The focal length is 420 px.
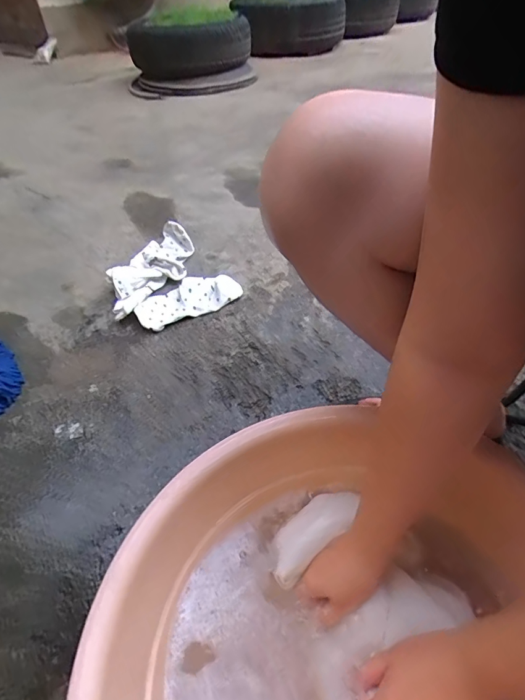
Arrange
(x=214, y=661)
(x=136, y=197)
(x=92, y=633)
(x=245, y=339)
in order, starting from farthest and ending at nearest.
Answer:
1. (x=136, y=197)
2. (x=245, y=339)
3. (x=214, y=661)
4. (x=92, y=633)

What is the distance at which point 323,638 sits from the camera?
0.413m

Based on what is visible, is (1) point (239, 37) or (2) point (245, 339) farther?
(1) point (239, 37)

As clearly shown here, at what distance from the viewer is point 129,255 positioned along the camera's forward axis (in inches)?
37.64

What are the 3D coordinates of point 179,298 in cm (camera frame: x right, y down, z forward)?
(-15.4, -9.5, 77.4)

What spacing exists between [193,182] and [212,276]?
1.551ft

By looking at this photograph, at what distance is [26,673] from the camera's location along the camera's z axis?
17.49 inches

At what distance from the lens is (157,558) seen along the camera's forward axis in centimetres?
39.2

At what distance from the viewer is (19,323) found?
2.564 feet

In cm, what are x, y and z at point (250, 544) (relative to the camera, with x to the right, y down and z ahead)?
(-1.3, 21.5, 46.3)

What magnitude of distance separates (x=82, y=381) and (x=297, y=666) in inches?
19.57

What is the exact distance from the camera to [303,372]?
2.259ft

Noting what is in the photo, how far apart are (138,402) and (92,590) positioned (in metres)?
0.257

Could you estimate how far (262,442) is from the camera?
18.27 inches

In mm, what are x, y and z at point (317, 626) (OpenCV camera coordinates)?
(55, 277, 420)

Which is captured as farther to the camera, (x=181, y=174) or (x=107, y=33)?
(x=107, y=33)

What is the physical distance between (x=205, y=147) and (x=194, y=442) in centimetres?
102.3

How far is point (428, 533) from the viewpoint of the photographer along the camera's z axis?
0.462m

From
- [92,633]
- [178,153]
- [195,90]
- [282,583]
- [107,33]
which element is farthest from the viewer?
[107,33]

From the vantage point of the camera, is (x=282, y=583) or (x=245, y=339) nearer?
(x=282, y=583)

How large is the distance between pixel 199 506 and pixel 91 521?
196mm

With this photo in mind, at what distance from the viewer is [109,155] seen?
4.100 feet

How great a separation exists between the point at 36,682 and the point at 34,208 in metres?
0.993
